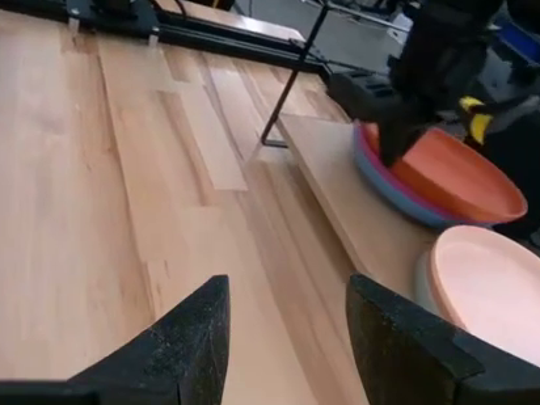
[request] In this picture, how far from the camera is the spot at (188, 46)? In metres, please. Return JSON.
[reply] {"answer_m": 0.646}
[request] From the camera's point of view, is the spot at (270, 294) more than 0.6 m away? Return JSON.
[reply] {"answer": false}
[request] What distance separates the orange plate at (452, 176) from the camera? In metres, please. Return JSON.
[reply] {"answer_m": 0.521}
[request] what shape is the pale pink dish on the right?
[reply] it's round, though it looks like an oval from this angle.
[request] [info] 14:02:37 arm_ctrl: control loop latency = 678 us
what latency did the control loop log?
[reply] it logged a latency of 678 us.
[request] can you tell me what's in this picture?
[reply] a wrist camera view of a wooden tabletop with black gripper fingers at the bottom, some colorful round dishes on the right, and a dark, blurry robot arm or similar equipment above them.
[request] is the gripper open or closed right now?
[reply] the gripper is open, with a wide gap between its two black fingers.
